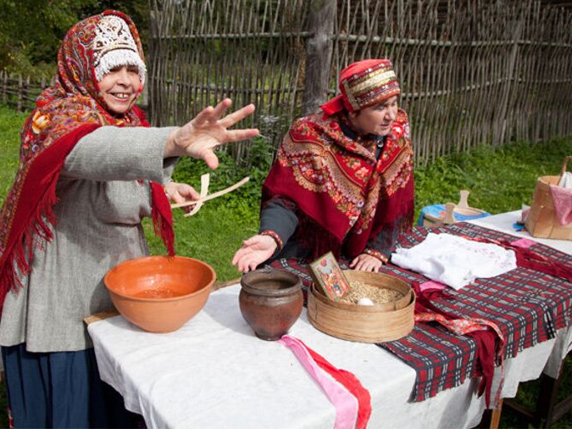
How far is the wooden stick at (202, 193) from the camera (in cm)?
191.9
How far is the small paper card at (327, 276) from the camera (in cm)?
186.0
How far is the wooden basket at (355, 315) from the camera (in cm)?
168.5
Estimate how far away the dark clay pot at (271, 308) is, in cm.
162.5
